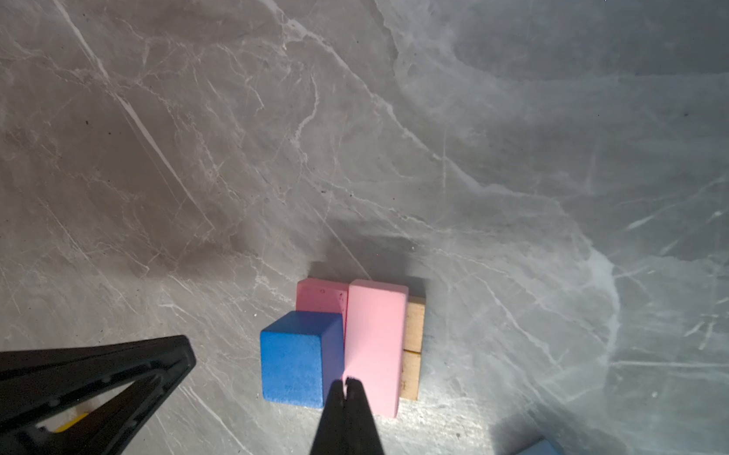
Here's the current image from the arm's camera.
How far into the scene is the spot at (436, 356), counting from the camera? A rough figure will do. Answer in a sentence.
The camera is separated from the spot at (436, 356) by 17 cm.
Can you tell how far the spot at (593, 205) is from the camera? A rough figure will do. Tell me briefly.
The depth at the spot at (593, 205) is 15 cm.
Say the depth of the spot at (477, 433). A rough figure will do. Answer in a sentence.
The spot at (477, 433) appears at a camera distance of 17 cm.
What's the distance between the spot at (593, 205) and the spot at (245, 41)? A rough figure will do. Answer in a sentence.
The direct distance between the spot at (593, 205) and the spot at (245, 41) works out to 22 cm.
